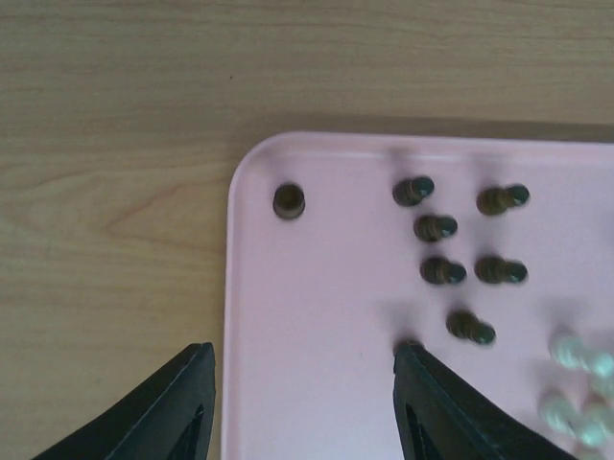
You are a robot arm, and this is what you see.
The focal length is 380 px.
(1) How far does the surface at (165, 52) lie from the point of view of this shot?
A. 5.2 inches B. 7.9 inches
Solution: B
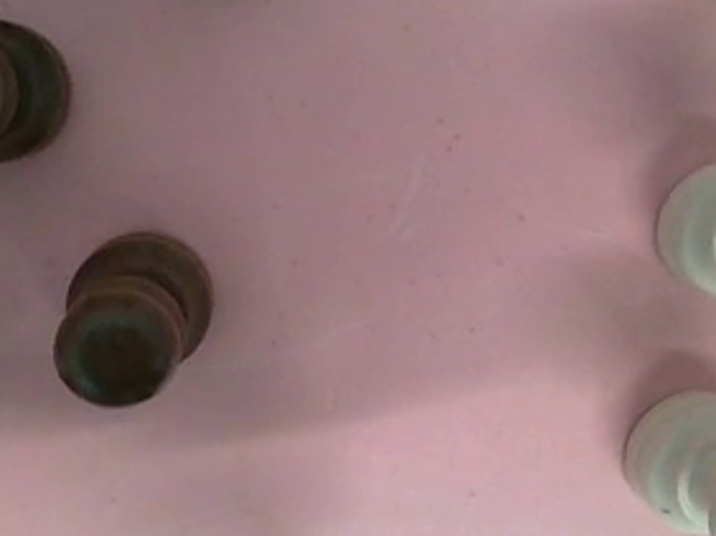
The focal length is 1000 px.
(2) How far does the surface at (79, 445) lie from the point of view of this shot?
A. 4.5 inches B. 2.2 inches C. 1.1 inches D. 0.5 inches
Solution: A
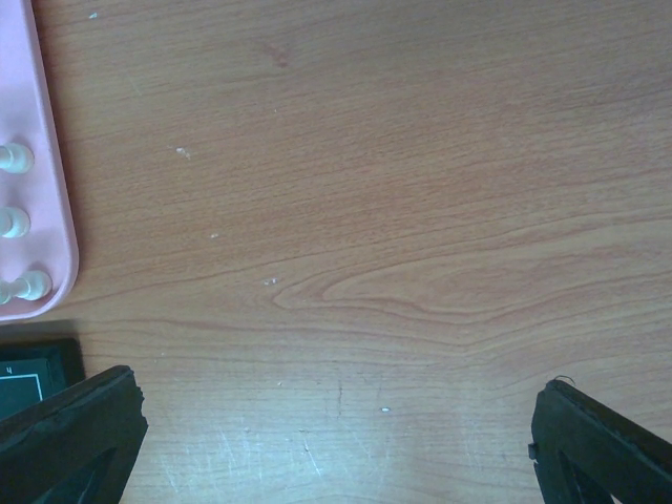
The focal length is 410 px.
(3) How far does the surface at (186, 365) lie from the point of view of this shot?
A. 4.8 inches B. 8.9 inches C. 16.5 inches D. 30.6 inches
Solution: B
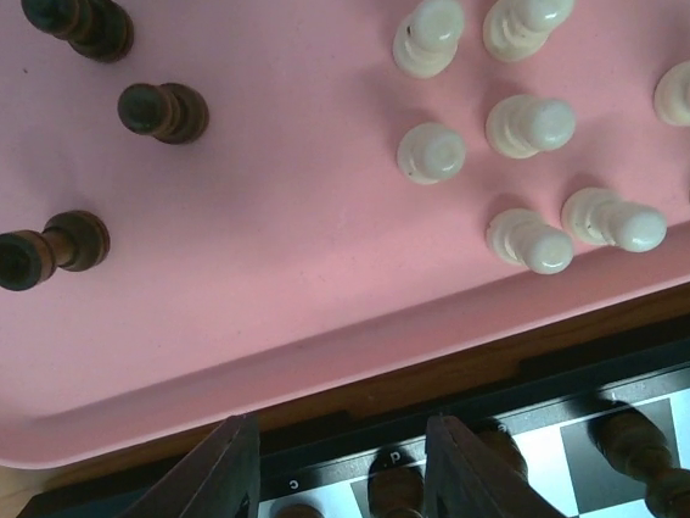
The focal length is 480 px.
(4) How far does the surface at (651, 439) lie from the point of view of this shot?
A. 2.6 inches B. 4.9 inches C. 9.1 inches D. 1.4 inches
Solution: B
